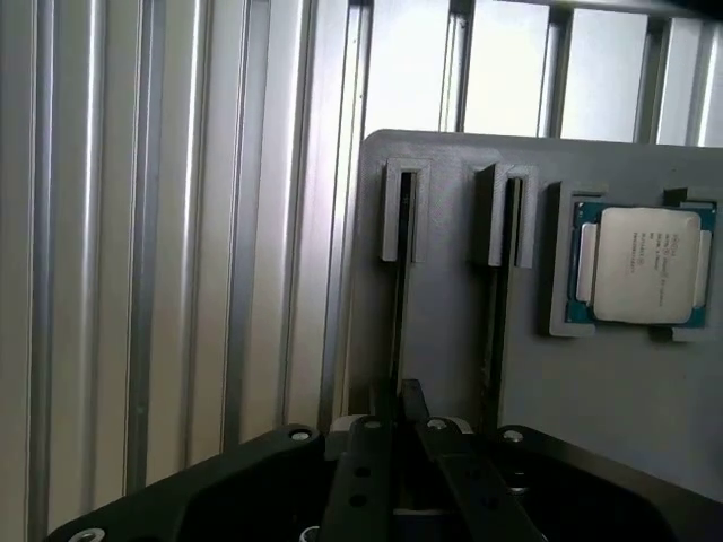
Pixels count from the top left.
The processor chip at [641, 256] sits 0.162m from the camera.
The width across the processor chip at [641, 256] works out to 0.051m.
